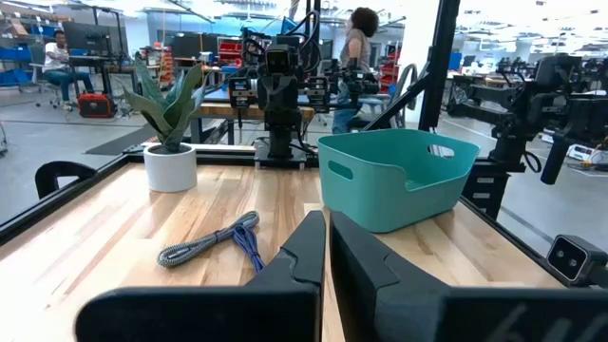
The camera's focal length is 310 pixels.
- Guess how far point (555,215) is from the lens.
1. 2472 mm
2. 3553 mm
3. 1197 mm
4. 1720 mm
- 1.
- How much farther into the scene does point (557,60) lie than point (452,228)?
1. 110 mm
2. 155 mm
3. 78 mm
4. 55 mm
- 2.
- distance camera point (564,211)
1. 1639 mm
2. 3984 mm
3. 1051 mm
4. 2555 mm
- 4.
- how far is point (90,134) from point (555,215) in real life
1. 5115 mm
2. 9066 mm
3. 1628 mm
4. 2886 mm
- 1.
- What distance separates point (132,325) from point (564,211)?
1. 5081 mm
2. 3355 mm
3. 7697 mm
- 2.
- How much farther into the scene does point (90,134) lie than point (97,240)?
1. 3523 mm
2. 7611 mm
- 1.
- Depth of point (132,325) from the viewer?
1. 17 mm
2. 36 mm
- 2.
